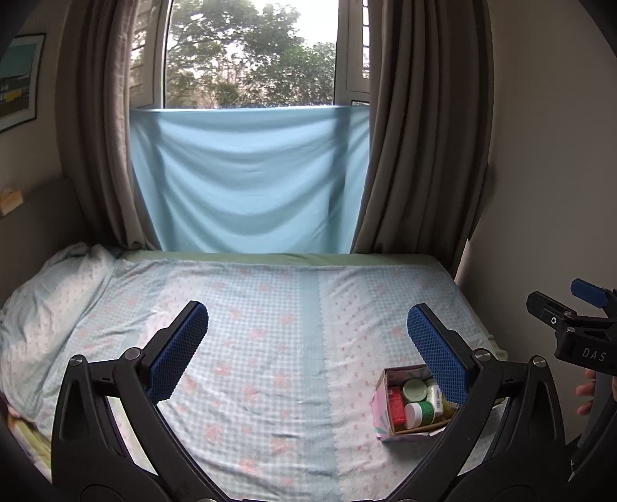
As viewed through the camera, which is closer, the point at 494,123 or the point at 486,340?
the point at 486,340

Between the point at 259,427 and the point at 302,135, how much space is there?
1080 mm

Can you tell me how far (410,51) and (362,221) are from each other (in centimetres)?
75.9

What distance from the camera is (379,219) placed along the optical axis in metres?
1.010

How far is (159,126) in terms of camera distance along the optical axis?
3.002 feet

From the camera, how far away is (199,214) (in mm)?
1158

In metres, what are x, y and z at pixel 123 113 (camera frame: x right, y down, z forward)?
(-0.799, -0.531, 0.686)

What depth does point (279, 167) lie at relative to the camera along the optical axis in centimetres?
107.0

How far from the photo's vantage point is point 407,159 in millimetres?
851

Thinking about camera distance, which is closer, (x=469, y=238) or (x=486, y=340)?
(x=486, y=340)

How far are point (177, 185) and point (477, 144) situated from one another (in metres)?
1.439

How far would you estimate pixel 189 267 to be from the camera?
2.963 ft

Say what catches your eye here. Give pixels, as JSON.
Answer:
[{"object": "pillow", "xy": [50, 304]}]

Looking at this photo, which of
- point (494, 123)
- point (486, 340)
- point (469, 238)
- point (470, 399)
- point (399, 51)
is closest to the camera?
point (470, 399)

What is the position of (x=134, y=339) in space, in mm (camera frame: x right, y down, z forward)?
(-570, 335, 570)

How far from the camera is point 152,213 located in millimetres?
1126

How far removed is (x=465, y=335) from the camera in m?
0.628

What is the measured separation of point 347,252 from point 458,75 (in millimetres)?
1037
